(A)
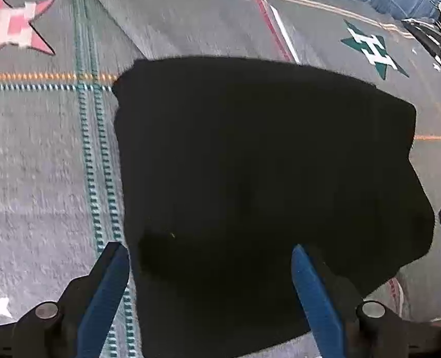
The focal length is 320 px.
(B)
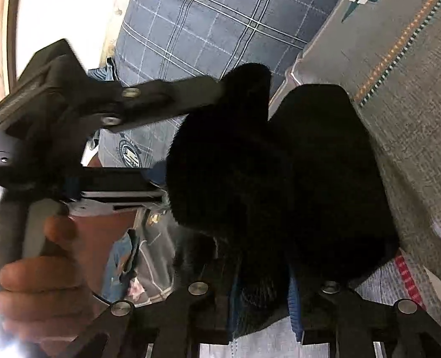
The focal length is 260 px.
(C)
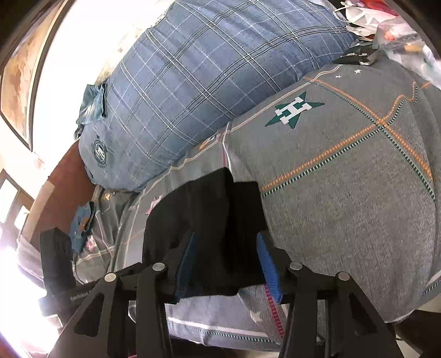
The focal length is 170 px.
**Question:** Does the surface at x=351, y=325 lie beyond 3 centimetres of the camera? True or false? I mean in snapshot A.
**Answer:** True

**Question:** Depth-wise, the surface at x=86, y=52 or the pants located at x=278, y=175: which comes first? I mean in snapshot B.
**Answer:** The pants located at x=278, y=175, by the look of it.

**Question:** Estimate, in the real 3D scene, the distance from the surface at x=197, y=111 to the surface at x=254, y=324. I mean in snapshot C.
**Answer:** Just about 49.9 centimetres.

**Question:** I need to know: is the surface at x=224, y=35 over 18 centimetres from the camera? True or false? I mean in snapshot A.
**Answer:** True

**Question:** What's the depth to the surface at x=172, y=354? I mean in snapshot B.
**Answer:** I'd estimate 5.4 centimetres.

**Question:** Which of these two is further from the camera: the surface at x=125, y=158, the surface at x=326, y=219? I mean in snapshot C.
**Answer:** My answer is the surface at x=125, y=158.

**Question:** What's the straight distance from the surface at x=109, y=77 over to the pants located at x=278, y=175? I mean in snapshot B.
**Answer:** About 72.4 centimetres, straight-line.

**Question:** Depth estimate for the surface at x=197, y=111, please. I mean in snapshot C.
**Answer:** Close to 45.0 centimetres.

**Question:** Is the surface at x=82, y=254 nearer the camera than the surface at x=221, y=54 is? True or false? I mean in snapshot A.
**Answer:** True

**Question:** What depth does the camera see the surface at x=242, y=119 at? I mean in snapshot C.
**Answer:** 37.4 centimetres or so.

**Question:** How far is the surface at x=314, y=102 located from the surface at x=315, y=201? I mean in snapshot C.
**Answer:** Roughly 17.6 centimetres.

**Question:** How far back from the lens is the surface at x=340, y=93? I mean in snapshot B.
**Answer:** Looks like 15.1 centimetres.

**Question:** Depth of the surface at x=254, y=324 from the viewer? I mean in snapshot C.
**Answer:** About 13.7 centimetres from the camera.

